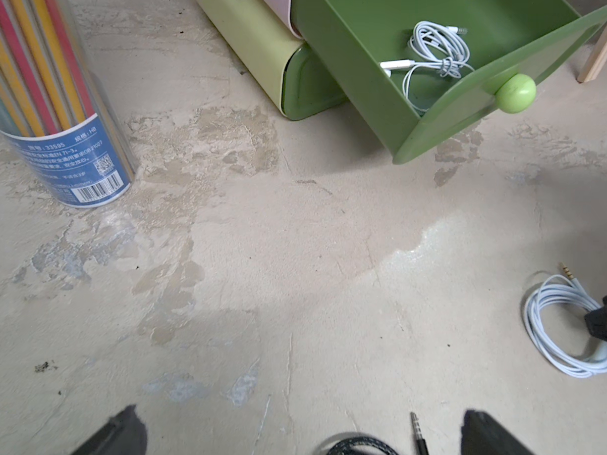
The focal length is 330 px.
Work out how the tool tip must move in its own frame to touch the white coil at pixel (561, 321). 19.8 centimeters right, 8.2 centimeters down, 14.0 centimeters forward.
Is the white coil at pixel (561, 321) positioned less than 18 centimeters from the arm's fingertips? No.
